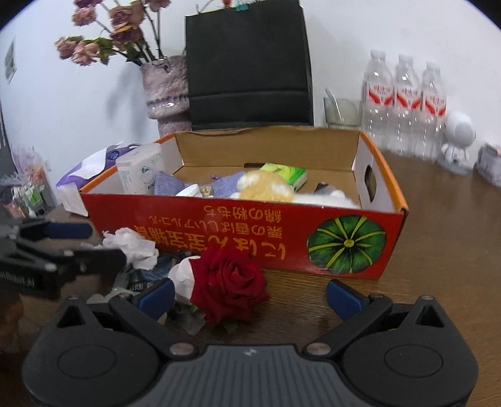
Query: Toward the black paper bag near <249, 69> in the image: is the red rose near <230, 283> moved up or down?
Result: Up.
Query: From what you can see, is the red rose near <230, 283> narrow enough to fit between fingers opened to 4in?
Result: Yes.
Query: In the image, to move the black paper bag near <249, 69> to the box near <287, 236>, is the direction down or up?
Result: Down.
Query: With the camera as the reference point, is the black paper bag near <249, 69> closer or farther than the red rose near <230, 283>?
Result: Farther.
Query: From the camera's viewpoint, does the box near <287, 236> sit closer or farther than the black paper bag near <249, 69>?
Result: Closer.
